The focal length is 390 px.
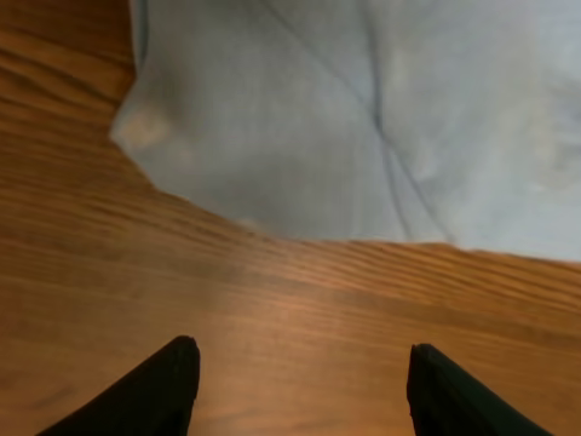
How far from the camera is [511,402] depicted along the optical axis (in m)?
0.221

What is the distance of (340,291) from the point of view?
0.586ft

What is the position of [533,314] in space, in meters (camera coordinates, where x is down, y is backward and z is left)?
(0.048, -0.189, -0.121)

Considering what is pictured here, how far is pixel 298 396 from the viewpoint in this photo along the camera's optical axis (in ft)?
0.697

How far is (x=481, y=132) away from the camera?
0.144 metres

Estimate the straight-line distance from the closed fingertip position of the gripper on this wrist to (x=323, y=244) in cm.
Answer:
7.5

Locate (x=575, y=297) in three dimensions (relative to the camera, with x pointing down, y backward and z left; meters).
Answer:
(0.039, -0.185, -0.140)

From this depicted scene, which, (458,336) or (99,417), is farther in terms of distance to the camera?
(458,336)

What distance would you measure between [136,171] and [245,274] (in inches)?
2.41

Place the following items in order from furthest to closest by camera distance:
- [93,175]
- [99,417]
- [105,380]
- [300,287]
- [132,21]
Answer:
[105,380] > [300,287] > [93,175] > [132,21] > [99,417]

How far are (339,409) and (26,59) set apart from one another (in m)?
0.215

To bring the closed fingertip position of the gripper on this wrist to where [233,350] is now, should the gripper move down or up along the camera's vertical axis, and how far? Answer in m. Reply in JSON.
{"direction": "down", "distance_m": 0.031}

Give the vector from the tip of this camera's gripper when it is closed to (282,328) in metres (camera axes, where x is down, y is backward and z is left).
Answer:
(0.019, -0.093, 0.007)

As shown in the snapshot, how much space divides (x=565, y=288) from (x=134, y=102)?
0.672ft

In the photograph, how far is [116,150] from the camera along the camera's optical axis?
0.145 m

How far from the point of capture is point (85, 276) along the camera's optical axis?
17.1 cm

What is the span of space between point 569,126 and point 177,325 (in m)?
0.184

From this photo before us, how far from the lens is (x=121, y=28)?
126 mm

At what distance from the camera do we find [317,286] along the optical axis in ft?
0.579

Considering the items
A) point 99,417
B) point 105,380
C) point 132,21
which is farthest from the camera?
point 105,380

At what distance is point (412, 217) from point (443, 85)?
0.053 metres

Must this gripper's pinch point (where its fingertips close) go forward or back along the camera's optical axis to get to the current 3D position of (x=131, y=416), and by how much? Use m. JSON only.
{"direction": "back", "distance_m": 0.033}

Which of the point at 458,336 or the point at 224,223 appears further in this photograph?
the point at 458,336

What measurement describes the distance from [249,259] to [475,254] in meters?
0.099

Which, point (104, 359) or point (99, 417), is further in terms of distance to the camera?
point (104, 359)

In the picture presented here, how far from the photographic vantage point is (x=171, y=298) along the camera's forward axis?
0.177 m

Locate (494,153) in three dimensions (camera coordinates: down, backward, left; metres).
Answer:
(-0.025, -0.148, -0.079)
